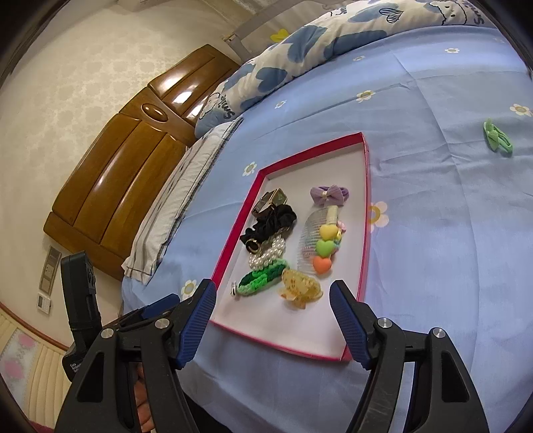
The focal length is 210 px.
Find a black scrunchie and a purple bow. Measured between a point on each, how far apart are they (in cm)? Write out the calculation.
Black scrunchie: at (274, 218), depth ≈ 27.0 cm
Purple bow: at (332, 196), depth ≈ 24.5 cm
Difference in the image plane ≈ 7.5 cm
Depth difference = 27.0 - 24.5 = 2.5 cm
Straight-line distance = √(difference in the image plane² + depth difference²) = √(7.5² + 2.5²) = 7.9 cm
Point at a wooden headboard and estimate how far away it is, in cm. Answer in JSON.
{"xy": [100, 208], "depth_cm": 75.1}
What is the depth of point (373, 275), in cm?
17.3
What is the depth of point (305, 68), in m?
0.633
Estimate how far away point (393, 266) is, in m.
0.164
